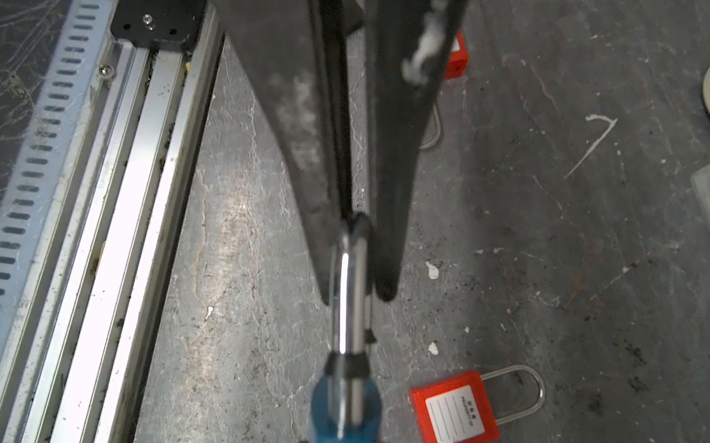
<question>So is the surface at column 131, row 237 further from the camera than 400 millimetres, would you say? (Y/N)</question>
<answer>N</answer>
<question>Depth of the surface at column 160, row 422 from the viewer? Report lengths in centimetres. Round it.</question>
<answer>Approximately 23 centimetres</answer>
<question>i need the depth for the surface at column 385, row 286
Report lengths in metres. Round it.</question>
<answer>Approximately 0.08 metres</answer>
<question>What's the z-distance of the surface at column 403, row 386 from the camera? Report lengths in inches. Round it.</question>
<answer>Approximately 9 inches</answer>
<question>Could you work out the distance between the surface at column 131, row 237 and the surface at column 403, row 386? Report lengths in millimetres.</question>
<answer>Approximately 224 millimetres</answer>
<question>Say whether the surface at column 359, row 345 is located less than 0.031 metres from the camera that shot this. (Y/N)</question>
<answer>N</answer>
